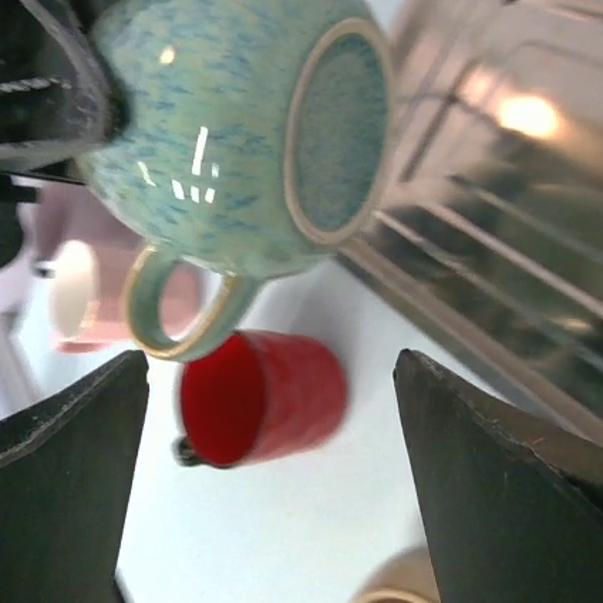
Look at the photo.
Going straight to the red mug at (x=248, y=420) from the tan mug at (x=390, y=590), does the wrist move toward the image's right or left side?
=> left
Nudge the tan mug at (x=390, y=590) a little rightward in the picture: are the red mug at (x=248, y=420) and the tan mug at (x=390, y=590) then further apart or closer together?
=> further apart
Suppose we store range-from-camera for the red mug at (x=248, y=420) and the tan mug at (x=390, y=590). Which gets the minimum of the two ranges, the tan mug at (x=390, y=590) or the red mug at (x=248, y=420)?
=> the tan mug
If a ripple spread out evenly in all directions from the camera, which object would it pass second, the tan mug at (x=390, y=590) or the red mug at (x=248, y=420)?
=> the red mug
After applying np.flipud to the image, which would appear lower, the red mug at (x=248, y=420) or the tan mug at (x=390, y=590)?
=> the red mug
